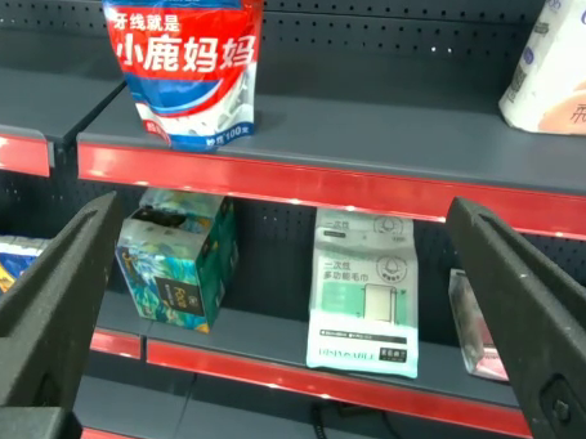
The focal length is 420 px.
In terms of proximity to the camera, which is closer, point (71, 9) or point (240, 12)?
point (240, 12)

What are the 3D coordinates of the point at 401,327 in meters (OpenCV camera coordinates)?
(0.176, 0.180, 0.707)

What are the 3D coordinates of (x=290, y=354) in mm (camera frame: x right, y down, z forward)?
(-6, 239, 736)

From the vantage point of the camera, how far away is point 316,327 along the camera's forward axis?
2.323 ft

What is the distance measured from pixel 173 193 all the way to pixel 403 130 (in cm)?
41.6

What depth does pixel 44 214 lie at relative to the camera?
36.17 inches

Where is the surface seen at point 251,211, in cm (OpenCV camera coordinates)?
(-8.7, -1.3, 87.6)

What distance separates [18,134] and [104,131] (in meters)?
0.108

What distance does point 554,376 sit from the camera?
0.277ft

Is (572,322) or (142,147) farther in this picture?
(142,147)

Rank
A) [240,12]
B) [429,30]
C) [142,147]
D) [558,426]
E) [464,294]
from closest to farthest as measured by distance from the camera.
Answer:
[558,426] → [240,12] → [142,147] → [429,30] → [464,294]

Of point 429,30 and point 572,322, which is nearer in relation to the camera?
point 572,322

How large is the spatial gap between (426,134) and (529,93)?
0.360 feet

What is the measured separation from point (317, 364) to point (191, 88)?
0.484 m

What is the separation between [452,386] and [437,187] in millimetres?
414

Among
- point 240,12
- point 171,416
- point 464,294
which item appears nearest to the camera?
point 240,12

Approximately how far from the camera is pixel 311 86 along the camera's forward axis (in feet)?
1.880

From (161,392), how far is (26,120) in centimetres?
84.9

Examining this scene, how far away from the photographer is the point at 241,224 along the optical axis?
0.901 m

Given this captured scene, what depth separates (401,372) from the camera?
68.3cm

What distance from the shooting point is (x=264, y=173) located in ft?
1.439

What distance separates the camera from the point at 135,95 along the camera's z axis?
43.7cm

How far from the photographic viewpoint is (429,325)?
77.4 cm
